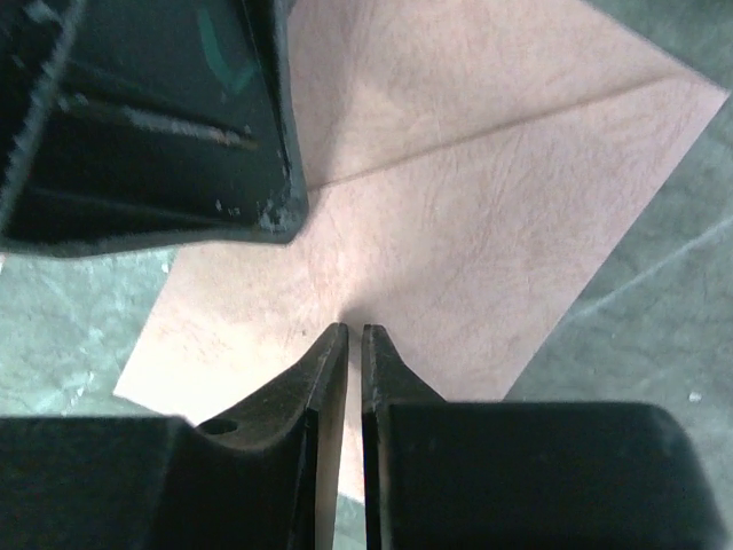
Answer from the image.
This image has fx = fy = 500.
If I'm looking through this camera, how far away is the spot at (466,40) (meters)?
Depth: 0.127 meters.
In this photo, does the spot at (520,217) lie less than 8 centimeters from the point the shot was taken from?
no
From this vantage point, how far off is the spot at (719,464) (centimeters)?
It's about 17.0 centimeters away.
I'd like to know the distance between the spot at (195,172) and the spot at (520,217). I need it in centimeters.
My estimate is 8.9 centimeters.
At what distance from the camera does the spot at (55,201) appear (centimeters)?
It's roughly 7.2 centimeters from the lens.
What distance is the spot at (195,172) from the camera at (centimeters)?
Looks like 9.5 centimeters.
